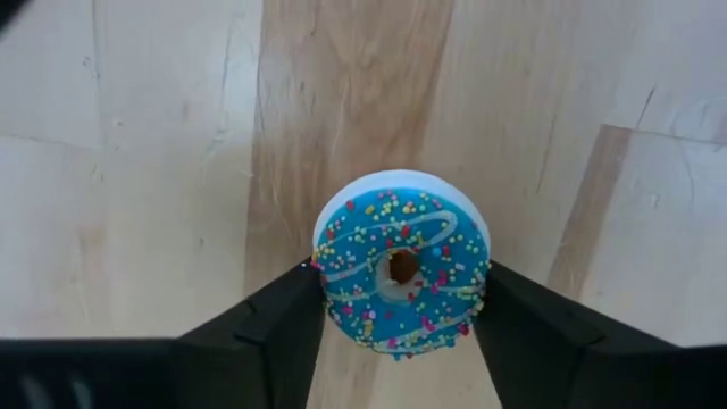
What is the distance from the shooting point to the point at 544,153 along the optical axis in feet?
0.315

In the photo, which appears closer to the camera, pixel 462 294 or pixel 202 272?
pixel 462 294

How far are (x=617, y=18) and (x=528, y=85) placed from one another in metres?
0.024

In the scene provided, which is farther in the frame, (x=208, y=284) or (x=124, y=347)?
(x=208, y=284)

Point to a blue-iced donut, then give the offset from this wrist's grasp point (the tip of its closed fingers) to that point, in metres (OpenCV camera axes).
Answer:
(400, 274), offset (-0.001, -0.002, -0.015)

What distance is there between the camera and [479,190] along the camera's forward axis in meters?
0.100

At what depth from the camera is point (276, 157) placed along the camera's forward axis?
0.331ft

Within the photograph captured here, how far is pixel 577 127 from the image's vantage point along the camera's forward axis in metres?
0.094

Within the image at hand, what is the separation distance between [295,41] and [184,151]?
0.043 metres

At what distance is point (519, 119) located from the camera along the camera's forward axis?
94mm

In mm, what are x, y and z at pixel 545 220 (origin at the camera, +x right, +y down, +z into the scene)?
(50, 3, 101)

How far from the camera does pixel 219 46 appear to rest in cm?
9.3

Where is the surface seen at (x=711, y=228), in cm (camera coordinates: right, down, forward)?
(9.4, 0.6, 9.9)

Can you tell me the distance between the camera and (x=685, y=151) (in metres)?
0.094

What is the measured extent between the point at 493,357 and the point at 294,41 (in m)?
0.091

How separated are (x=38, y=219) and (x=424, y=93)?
120mm

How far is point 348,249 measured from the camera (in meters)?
0.089

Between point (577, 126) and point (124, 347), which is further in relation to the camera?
point (577, 126)
